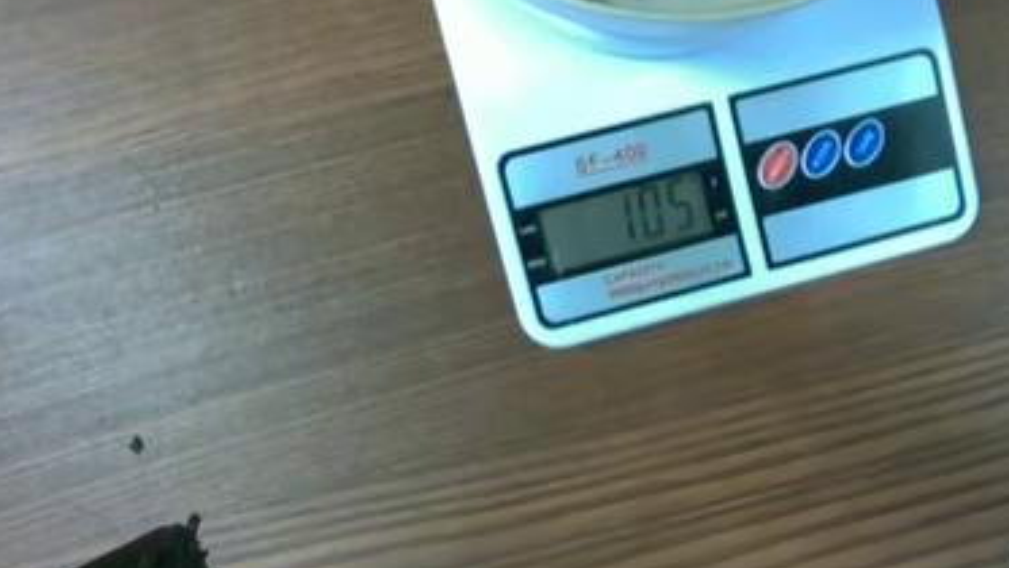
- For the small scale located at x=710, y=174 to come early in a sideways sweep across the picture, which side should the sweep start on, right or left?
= right
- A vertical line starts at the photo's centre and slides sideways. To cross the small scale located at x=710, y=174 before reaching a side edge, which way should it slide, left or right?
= right
